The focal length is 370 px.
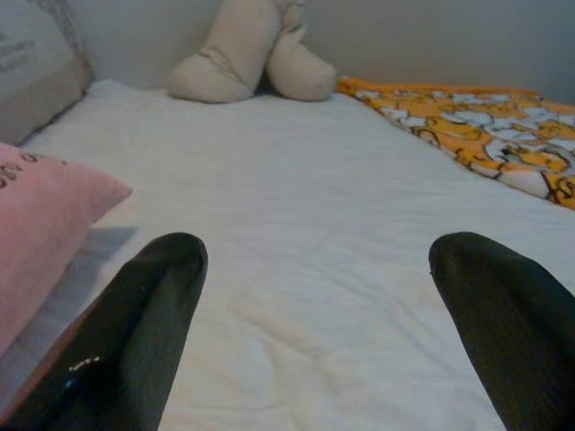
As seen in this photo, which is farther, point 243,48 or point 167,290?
point 243,48

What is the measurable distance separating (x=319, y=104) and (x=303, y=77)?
0.285 feet

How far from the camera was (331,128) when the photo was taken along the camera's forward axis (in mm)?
846

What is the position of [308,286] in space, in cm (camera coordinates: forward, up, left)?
(36.3, -7.0, -1.7)

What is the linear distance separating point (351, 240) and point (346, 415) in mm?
228

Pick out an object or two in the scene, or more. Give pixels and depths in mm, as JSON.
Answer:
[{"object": "cream plush toy", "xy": [247, 49], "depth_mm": 967}]

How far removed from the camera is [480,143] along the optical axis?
2.631 feet

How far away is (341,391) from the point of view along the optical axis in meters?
0.266

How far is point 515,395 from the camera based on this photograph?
69 millimetres

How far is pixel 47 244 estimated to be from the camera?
0.880 feet

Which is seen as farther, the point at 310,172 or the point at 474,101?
the point at 474,101

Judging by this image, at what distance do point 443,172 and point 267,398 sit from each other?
1.794ft

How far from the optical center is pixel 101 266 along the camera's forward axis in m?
0.362

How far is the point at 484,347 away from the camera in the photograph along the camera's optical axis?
0.079 meters

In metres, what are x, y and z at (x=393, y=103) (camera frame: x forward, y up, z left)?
(1.071, 0.334, -0.300)

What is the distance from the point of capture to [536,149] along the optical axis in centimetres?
78.5

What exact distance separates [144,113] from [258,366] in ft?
2.374

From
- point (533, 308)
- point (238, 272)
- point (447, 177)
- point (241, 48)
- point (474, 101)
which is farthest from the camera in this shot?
point (474, 101)
